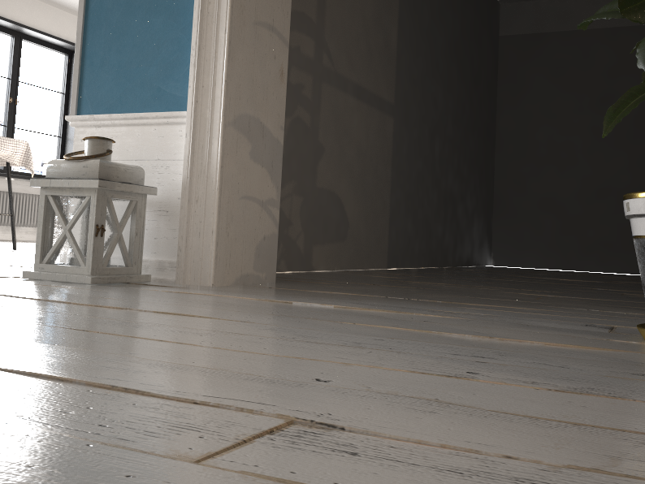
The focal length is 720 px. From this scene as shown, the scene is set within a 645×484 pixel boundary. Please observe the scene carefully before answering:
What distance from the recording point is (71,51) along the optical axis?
966cm

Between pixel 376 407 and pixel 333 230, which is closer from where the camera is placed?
pixel 376 407

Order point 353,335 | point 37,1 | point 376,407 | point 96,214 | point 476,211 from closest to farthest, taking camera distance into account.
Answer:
1. point 376,407
2. point 353,335
3. point 96,214
4. point 476,211
5. point 37,1

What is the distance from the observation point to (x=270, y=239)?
2.73 m

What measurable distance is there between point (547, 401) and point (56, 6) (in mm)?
9576

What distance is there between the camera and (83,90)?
8.95ft

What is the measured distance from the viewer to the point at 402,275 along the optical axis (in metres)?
4.09

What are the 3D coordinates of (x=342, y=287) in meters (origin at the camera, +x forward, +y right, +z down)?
(2.71, 0.07, 0.17)

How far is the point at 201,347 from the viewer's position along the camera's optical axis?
43.2 inches

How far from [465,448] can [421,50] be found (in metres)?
5.29

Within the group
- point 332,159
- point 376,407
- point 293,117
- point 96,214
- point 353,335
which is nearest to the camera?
point 376,407

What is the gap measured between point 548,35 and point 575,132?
114cm

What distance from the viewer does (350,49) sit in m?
4.37

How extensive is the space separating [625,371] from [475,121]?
21.0 ft

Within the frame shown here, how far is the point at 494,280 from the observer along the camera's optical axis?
4.05 meters

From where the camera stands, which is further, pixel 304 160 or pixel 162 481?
pixel 304 160

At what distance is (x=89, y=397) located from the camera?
73 centimetres

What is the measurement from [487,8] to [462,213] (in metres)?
2.35

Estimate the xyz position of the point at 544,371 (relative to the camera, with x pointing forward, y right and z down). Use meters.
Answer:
(1.02, 0.31, 0.18)

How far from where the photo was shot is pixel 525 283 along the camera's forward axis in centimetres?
384

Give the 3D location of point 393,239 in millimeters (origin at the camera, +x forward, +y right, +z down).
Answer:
(5190, 513, -22)

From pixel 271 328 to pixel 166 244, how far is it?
1257 millimetres

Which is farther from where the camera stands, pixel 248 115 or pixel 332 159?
pixel 332 159
